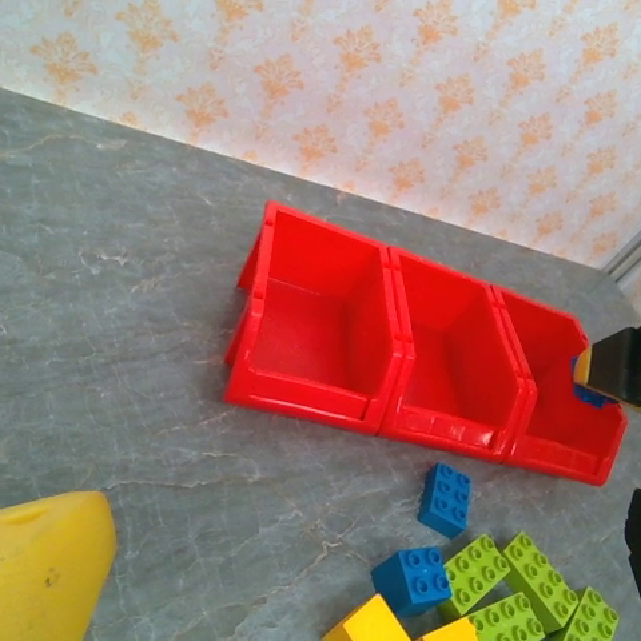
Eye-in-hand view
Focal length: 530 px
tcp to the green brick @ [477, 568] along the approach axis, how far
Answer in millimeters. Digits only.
194
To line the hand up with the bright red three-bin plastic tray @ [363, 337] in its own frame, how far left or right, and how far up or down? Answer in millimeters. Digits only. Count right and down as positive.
[-2, 143]
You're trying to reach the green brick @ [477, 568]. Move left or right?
right
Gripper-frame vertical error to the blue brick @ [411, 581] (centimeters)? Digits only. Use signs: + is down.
21.4
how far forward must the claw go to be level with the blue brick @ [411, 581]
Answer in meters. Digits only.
0.153
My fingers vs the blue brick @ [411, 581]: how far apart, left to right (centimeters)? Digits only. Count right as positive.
2.9
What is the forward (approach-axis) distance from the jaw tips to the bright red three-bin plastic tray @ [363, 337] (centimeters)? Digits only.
34.4
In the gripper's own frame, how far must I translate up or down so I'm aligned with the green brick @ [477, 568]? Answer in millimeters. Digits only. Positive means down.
252
